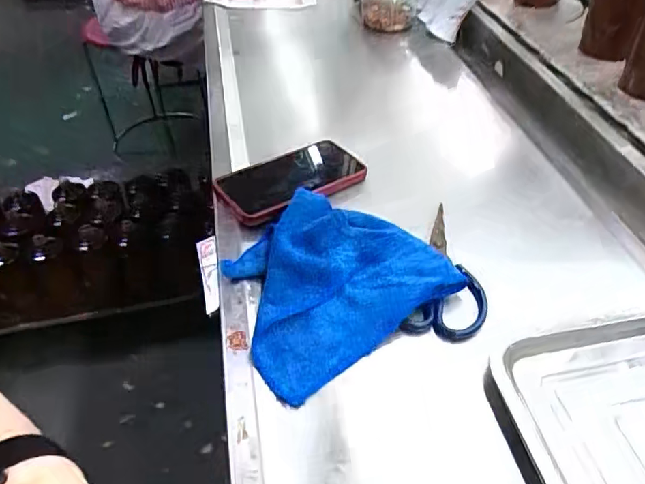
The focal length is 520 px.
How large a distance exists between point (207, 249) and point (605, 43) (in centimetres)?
72.5

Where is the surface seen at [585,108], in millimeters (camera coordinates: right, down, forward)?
(348, -177, 693)

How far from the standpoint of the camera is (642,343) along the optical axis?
0.443 metres

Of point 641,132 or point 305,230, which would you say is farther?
point 641,132

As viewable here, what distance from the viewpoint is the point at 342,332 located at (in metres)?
0.445

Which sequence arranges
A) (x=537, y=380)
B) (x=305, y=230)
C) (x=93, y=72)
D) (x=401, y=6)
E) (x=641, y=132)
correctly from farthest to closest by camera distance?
1. (x=93, y=72)
2. (x=401, y=6)
3. (x=641, y=132)
4. (x=305, y=230)
5. (x=537, y=380)

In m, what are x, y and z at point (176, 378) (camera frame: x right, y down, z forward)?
(-0.332, 0.311, 1.194)

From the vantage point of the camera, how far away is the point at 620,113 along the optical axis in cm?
70.7

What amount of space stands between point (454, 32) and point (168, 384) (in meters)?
0.949

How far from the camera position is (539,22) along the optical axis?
1.036 metres

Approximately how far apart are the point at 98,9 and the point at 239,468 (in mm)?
1304

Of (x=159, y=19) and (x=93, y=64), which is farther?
(x=93, y=64)

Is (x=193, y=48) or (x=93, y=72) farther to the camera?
(x=93, y=72)

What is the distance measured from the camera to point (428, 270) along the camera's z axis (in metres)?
0.481

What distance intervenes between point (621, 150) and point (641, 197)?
0.200ft

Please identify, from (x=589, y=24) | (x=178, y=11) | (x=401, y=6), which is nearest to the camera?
(x=589, y=24)

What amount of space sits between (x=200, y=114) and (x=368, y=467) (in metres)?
1.649

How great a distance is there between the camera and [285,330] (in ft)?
1.458

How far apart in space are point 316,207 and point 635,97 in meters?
0.541

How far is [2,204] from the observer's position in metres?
1.235

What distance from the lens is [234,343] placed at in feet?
1.448

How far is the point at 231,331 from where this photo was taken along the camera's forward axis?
45.0 centimetres

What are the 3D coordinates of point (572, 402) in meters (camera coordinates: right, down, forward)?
(0.193, 0.124, 0.406)
